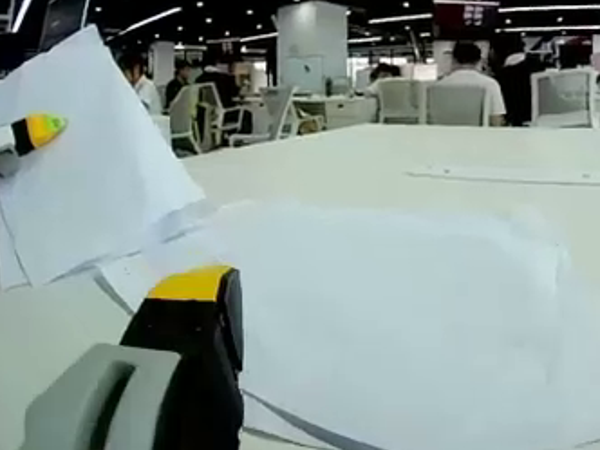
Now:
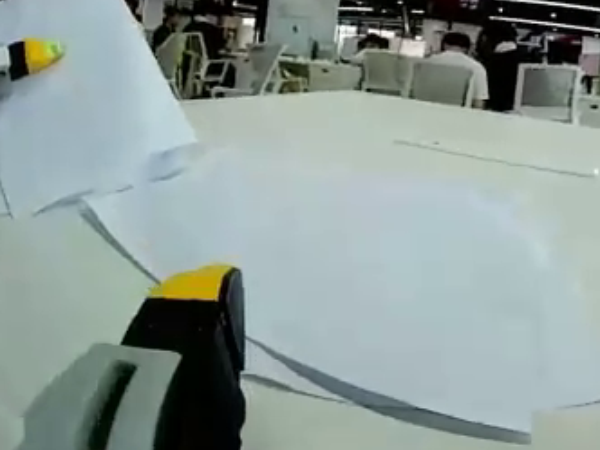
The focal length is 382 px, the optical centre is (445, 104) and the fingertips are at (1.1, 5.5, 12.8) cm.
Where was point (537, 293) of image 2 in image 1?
[542, 321]
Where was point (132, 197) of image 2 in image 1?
[142, 260]
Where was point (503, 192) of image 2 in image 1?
[513, 213]
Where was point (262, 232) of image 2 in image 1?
[266, 284]
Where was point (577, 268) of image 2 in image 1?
[587, 287]
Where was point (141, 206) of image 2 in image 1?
[151, 268]
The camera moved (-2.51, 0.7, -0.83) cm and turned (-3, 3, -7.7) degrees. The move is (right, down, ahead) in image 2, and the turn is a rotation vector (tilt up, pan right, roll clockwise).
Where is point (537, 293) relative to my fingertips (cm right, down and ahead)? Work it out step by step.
In image 1: (542, 321)
Lens distortion: large, but it has little effect on this depth
Without the rotation = (542, 321) rotated by (3, -3, 7.7) degrees = (491, 303)
Shift in x = 491 - 537 = -46 px
Pixels from centre = 491 - 445 = 46 px
Depth = (focal length * move right - pixels from centre * move ahead) / shift = (382 * (-2.51) - 46 * (-0.83)) / (-46) = (-958.82 - (-38.18)) / (-46) = -920.64 / (-46) = 20.0 cm
Right of the camera: about 5.4 cm
Down from the camera: about 11.1 cm
Offset = (right, down, depth) - fingertips = (5.4, 11.1, 20.0) - (1.1, 5.5, 12.8) = (4.3, 5.6, 7.2) cm
Between the fingers? no
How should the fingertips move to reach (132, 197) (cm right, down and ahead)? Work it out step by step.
In image 1: (142, 260)
Lens distortion: too large to triangulate
Depth by eye: about 20.9 cm
Right of the camera: about -23.5 cm
Down from the camera: about 7.0 cm
Offset = (right, down, depth) - fingertips = (-23.5, 7.0, 20.9) - (1.1, 5.5, 12.8) = (-24.6, 1.5, 8.1) cm
Between the fingers? no
